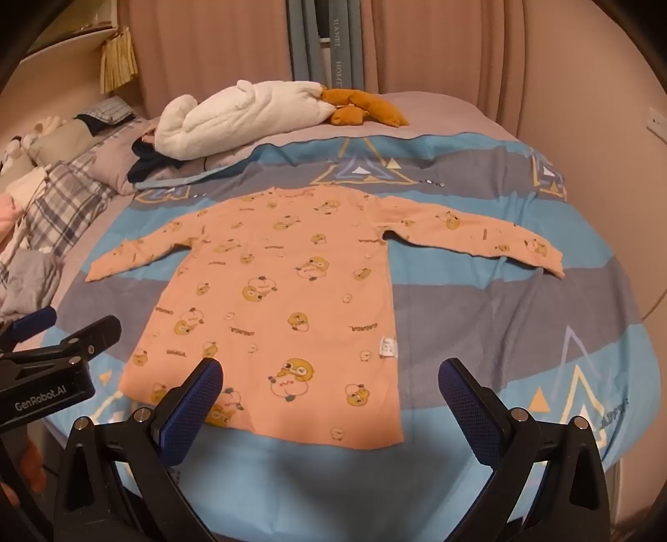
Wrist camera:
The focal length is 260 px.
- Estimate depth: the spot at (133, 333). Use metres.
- around 0.303 metres
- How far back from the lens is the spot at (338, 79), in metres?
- around 1.007 metres
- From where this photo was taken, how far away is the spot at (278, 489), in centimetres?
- around 17.9 centimetres
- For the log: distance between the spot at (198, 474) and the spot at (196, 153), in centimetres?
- around 74.7 centimetres
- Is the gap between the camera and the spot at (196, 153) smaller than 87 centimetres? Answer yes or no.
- yes
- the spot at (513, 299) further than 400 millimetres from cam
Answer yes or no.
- no
